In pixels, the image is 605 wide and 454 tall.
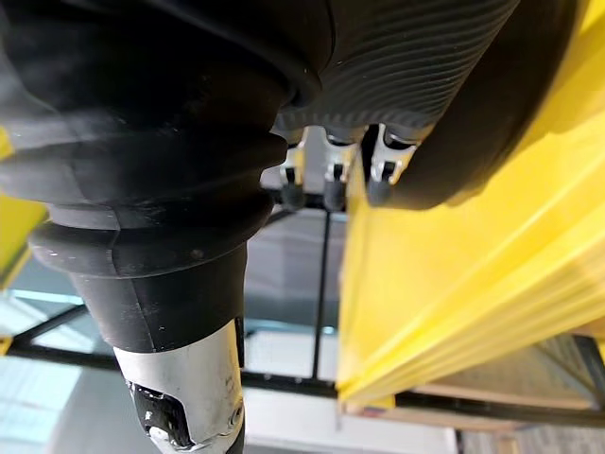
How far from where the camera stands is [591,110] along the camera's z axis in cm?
9.1

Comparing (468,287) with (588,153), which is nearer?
(588,153)

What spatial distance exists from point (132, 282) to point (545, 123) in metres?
0.152

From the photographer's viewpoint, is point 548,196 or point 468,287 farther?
point 468,287

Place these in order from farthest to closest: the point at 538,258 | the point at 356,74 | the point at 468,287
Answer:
the point at 468,287 → the point at 538,258 → the point at 356,74

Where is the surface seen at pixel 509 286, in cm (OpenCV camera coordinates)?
(8.9, 2.0, 11.9)

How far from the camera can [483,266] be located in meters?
0.138

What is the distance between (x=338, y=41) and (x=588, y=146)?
91mm

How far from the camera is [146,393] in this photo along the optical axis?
77 millimetres

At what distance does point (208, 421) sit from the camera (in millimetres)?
83

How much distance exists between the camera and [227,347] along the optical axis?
0.081 meters

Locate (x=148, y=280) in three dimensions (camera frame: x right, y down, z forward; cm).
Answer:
(-3.1, 0.9, 6.2)

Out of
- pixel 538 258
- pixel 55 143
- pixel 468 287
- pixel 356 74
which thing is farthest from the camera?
pixel 468 287

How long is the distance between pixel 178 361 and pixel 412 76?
97mm

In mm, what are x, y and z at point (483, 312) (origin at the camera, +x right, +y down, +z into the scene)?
(86, 34, 131)

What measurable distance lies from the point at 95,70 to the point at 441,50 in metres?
0.074

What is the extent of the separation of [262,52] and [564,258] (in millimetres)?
111

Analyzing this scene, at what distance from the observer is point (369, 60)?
70 millimetres

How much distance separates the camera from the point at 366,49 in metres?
0.067

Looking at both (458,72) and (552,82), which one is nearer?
(458,72)

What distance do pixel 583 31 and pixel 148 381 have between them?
0.585ft

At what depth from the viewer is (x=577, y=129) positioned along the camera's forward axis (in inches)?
3.78

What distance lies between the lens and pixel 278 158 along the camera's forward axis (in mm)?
67
